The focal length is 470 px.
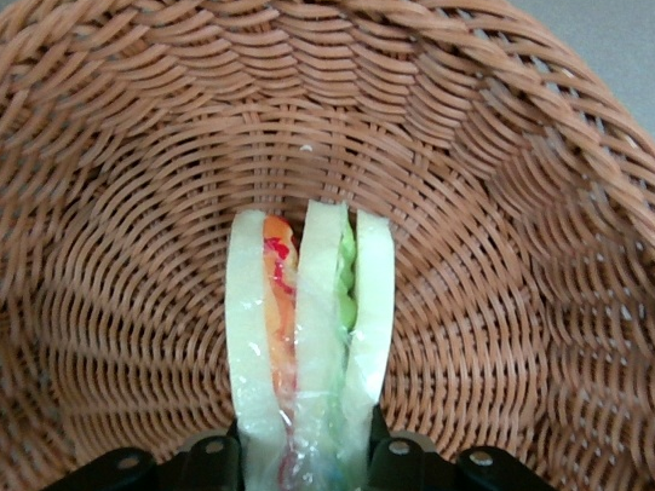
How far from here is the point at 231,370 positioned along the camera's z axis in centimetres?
13.5

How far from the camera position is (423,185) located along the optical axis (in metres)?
0.175

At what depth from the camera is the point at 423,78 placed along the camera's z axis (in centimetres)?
14.5

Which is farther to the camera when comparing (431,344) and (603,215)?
(431,344)

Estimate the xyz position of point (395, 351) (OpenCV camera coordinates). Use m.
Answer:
(0.028, 0.043, 0.188)

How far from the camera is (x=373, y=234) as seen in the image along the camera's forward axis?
16.3 cm

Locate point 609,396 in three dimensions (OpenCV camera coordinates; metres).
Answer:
(0.100, 0.053, 0.159)

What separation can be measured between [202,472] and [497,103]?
0.414ft

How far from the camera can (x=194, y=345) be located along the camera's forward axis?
199 millimetres

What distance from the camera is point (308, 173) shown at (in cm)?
18.2

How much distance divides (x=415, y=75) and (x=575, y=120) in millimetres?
49

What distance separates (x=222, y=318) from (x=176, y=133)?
77 mm

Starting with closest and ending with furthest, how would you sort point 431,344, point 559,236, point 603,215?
1. point 603,215
2. point 559,236
3. point 431,344

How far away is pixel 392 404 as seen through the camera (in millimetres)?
192

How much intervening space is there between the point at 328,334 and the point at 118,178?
0.111 metres

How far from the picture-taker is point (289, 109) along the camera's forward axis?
17.7 centimetres

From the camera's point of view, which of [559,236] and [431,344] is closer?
[559,236]
